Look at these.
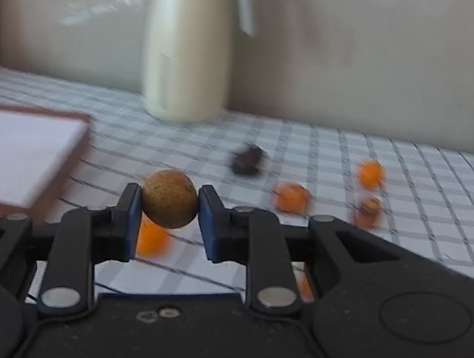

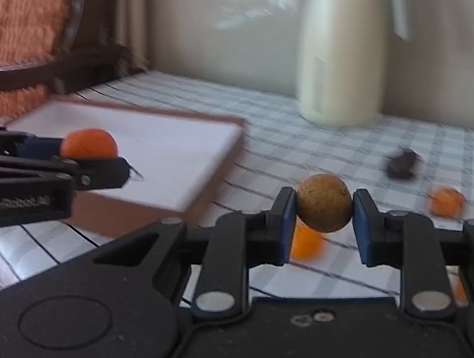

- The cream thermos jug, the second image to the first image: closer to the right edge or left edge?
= left edge
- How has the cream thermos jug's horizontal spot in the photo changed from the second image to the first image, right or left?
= left
